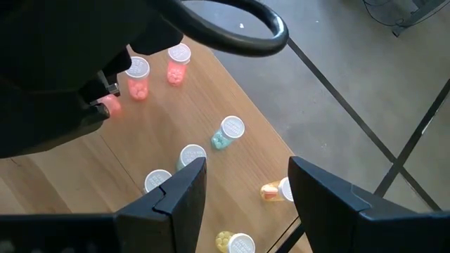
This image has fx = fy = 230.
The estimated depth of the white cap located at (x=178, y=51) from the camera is 10 in.
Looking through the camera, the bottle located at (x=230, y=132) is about 10 in away.
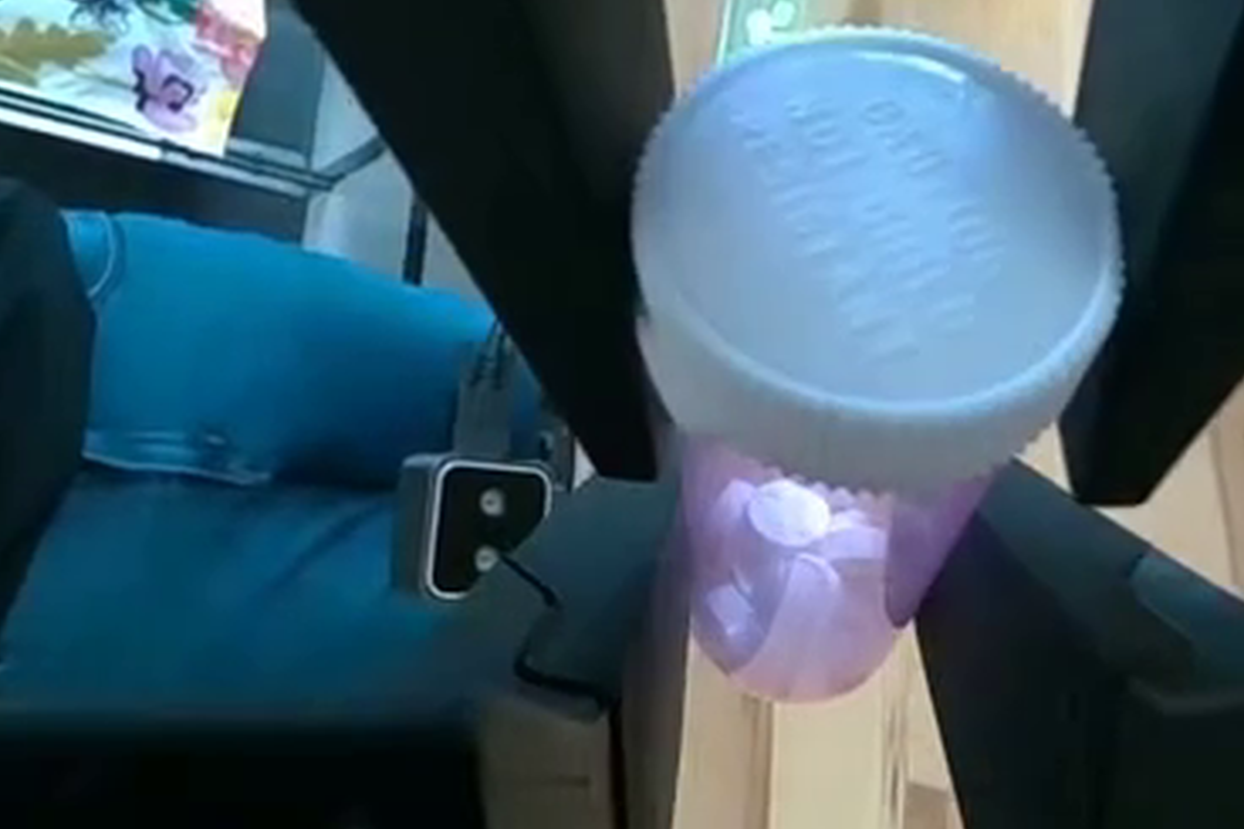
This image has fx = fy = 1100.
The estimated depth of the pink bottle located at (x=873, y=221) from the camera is 2 in.
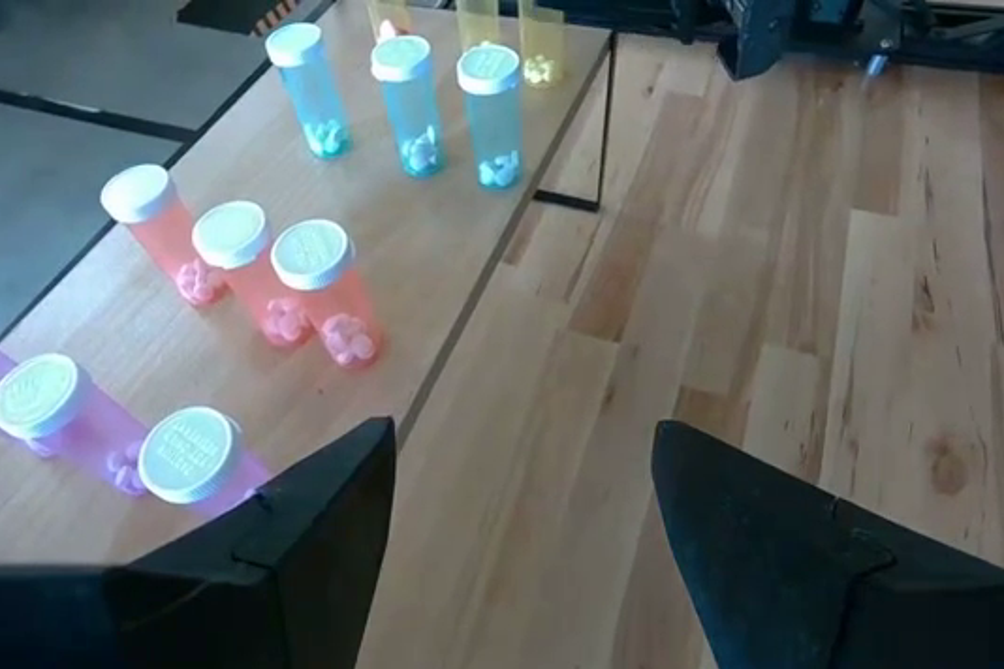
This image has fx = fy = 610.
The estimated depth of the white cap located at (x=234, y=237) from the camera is 8 in.
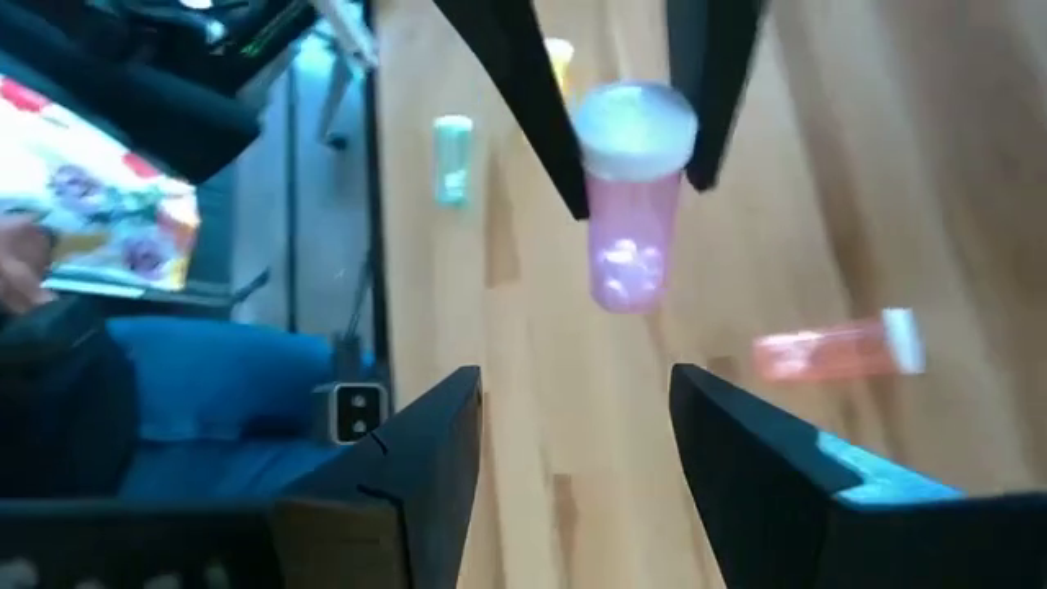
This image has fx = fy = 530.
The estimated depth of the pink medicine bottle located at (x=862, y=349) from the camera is 9 in.
